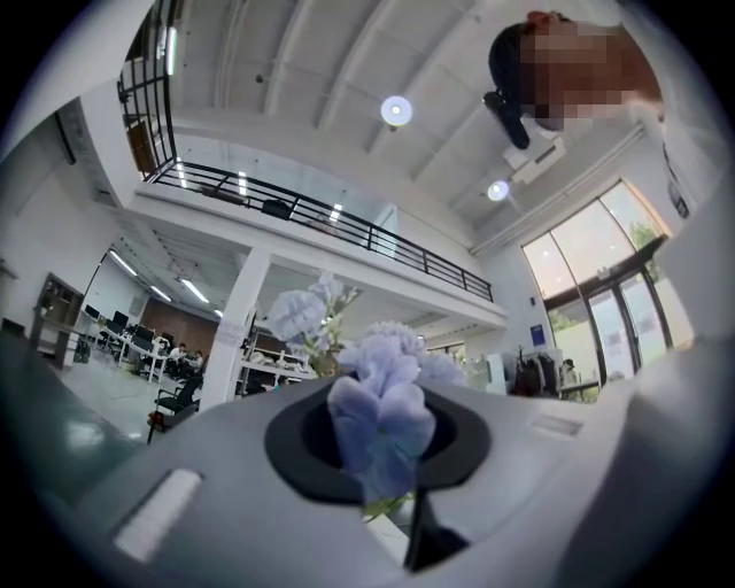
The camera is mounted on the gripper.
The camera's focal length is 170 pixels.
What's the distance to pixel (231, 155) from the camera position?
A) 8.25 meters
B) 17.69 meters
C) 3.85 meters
C
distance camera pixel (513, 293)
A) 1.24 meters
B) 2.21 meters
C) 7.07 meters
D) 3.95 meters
D
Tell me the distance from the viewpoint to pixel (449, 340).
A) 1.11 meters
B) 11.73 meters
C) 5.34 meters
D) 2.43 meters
C
